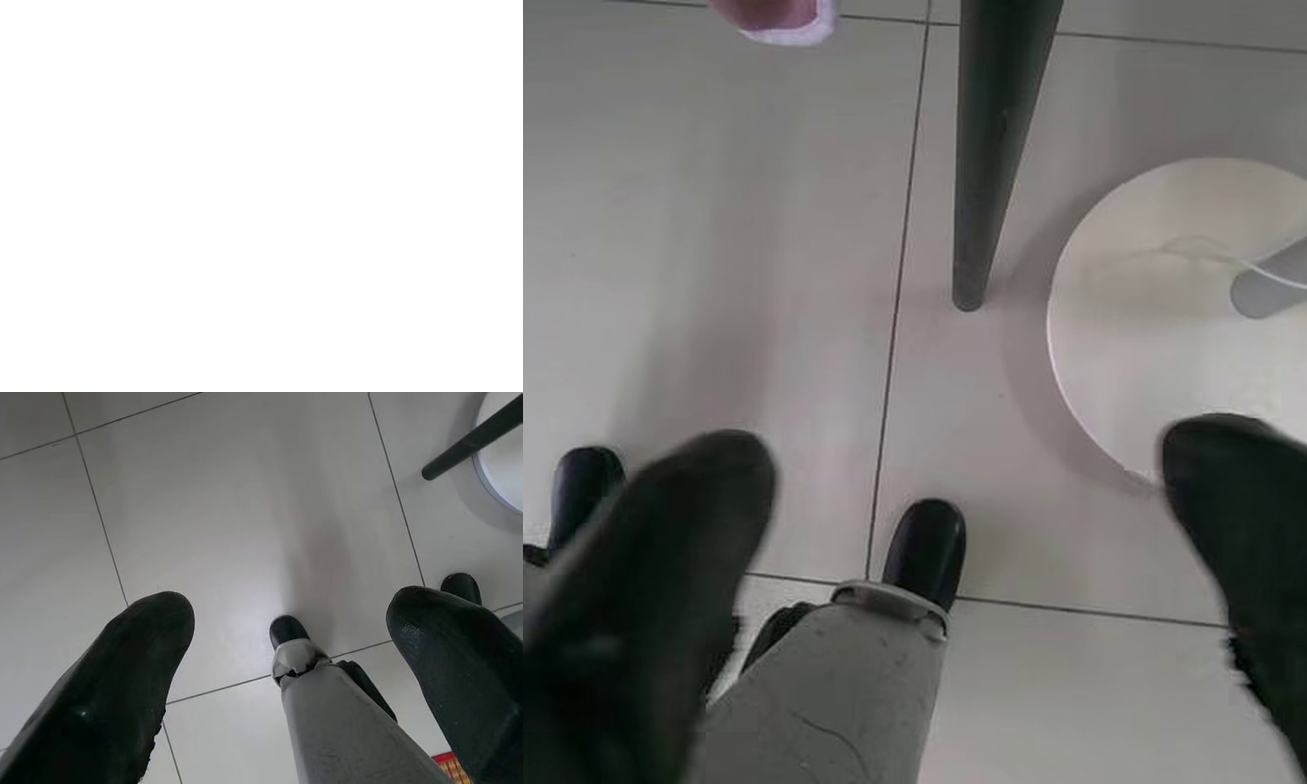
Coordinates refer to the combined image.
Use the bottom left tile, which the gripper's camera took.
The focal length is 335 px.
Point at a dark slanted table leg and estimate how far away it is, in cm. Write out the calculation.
Pixel: (470, 438)
Edges: (470, 432), (482, 448)
Apparent size = √((482 − 470)² + (448 − 432)²) = 20 px
Actual size ≈ 2.8 cm
Depth = focal length × actual size / apparent size = 335 × 2.8 / 20 = 46.9 cm
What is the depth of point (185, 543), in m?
0.638
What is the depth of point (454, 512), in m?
0.629
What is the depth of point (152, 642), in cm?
7.4
